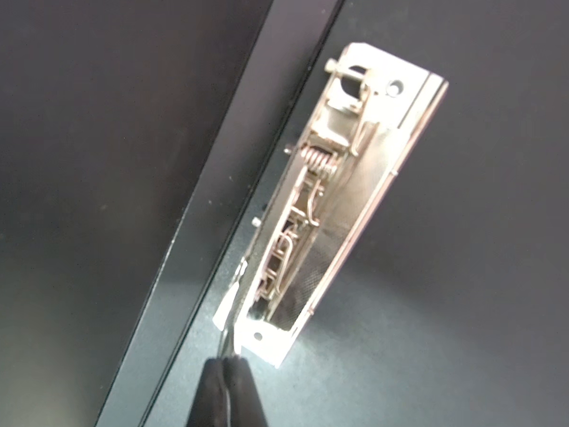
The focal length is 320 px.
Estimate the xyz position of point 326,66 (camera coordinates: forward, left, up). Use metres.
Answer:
(0.092, -0.011, 0.039)

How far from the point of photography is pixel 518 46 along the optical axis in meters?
0.09

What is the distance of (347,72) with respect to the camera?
9.0 cm

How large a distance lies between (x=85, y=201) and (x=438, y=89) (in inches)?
4.62

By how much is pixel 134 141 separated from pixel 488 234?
0.370 feet

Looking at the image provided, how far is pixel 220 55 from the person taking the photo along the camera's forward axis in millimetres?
95

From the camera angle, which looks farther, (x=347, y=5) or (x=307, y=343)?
(x=307, y=343)

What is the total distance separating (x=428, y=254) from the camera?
10.7 centimetres

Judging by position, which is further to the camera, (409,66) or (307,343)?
(307,343)

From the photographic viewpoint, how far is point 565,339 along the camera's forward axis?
0.11 m

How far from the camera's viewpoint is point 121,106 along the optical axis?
10.0 cm

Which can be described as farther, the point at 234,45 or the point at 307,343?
the point at 307,343

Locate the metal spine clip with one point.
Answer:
(328, 204)

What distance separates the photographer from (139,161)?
0.342 feet

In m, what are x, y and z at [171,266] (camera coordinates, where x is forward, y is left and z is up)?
(0.113, 0.042, -0.018)

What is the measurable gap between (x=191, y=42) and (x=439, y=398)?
13.4 cm

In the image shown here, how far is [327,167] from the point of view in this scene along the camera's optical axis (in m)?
0.09

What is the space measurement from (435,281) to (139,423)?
0.12 metres
